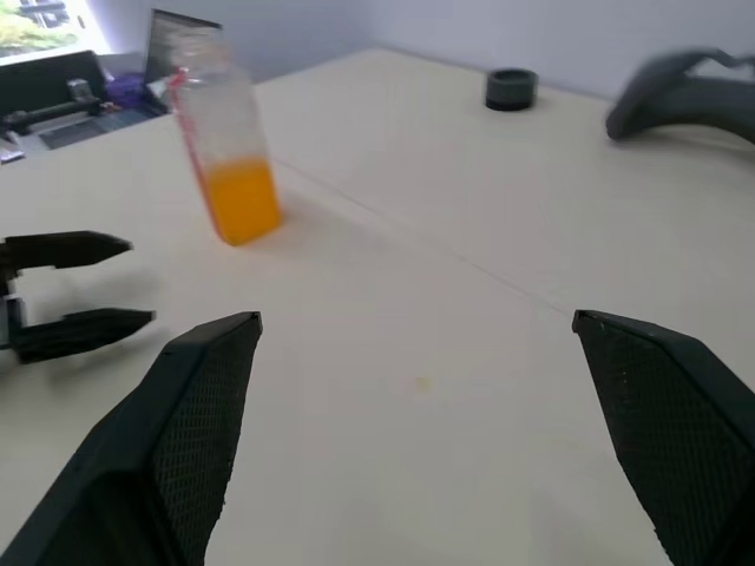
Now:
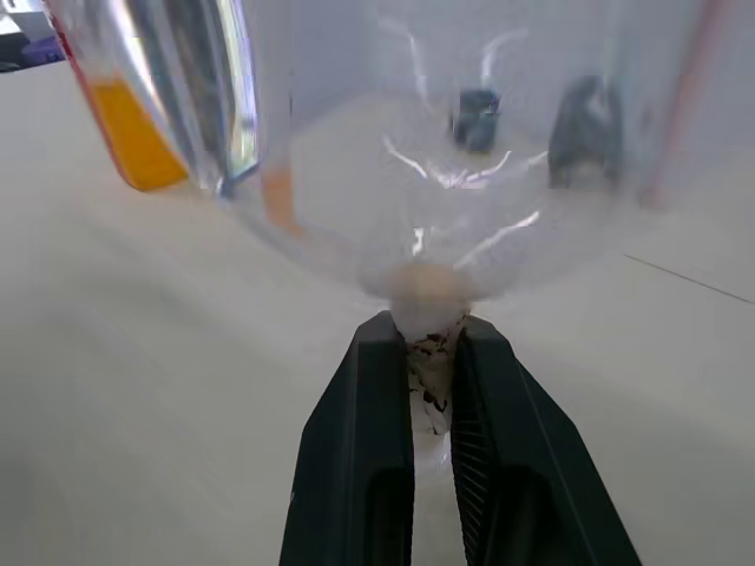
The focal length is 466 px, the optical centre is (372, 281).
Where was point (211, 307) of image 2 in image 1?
[273, 325]
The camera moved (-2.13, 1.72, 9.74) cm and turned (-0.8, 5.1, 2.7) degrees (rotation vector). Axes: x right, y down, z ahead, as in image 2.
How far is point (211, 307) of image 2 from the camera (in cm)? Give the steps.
Match in image 1: (273, 325)
Lens distortion: small
Without the rotation = (273, 325) rotated by (0.8, -5.1, -2.7) degrees = (231, 325)
Disparity in x = 231 - 211 = 20 px
Pixels from centre = 231 - 372 = -141 px
Depth = (focal length · move right - pixels from centre · move ahead) / disparity = (466 · (-2.13) - (-141) · 9.74) / 20 = (-992.58 - (-1373.34)) / 20 = 380.76 / 20 = 19.0 cm
